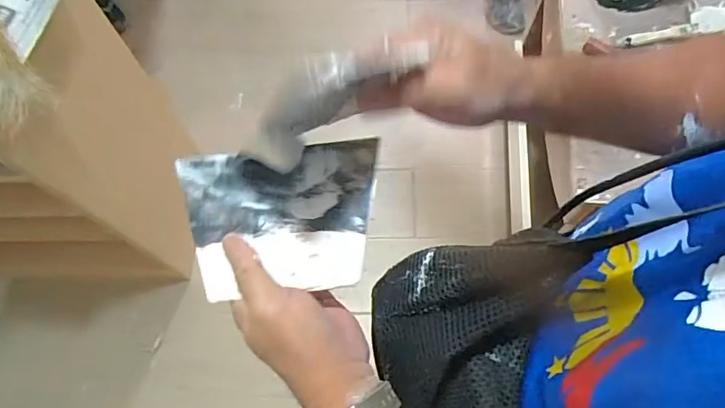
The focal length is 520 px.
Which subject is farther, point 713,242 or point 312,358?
point 312,358

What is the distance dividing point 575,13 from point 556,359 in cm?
79.2

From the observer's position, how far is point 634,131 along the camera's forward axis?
36.2 centimetres

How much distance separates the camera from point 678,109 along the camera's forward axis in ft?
1.137

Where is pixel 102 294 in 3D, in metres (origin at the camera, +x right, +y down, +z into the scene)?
(-0.663, 0.231, 1.312)

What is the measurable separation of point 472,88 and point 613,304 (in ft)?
0.472

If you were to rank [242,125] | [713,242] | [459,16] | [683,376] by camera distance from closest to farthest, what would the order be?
[683,376]
[713,242]
[242,125]
[459,16]

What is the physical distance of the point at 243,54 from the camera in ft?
5.722

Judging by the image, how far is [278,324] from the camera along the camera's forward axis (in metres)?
0.304

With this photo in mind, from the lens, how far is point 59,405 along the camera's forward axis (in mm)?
1137

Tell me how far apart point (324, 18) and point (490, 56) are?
1.594 metres

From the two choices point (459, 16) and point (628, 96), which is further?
point (459, 16)

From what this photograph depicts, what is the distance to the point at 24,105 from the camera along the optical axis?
0.614 metres

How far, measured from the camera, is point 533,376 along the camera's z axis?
30.3cm

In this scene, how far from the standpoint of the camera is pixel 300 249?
34.4 cm

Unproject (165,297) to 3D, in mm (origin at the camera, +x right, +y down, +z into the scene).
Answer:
(-491, 233, 1285)

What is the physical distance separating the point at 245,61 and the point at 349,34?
36.9 cm

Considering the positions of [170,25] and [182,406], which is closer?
[182,406]

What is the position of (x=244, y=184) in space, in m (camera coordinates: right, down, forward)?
(-0.083, -0.014, 0.361)

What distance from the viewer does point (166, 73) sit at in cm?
170.2

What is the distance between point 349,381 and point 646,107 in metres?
0.266

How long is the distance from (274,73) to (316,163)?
1.514 meters

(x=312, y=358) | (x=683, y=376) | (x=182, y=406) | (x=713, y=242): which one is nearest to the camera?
(x=683, y=376)
